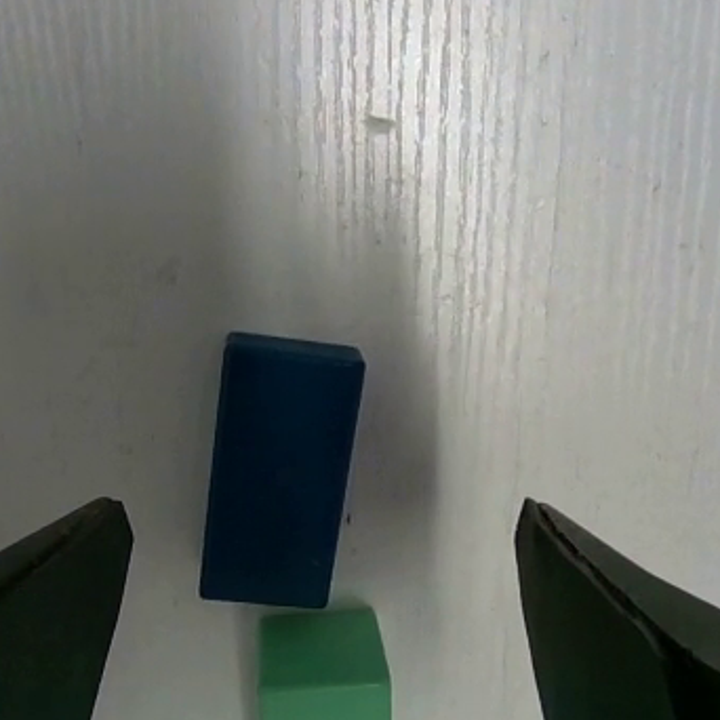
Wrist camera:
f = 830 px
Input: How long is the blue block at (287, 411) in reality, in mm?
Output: 60 mm
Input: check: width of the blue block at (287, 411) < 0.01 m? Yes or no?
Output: no
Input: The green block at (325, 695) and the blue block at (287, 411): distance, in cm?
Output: 6.3 cm
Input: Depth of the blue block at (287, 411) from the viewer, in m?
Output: 0.175 m
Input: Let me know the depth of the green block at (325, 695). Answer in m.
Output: 0.180 m
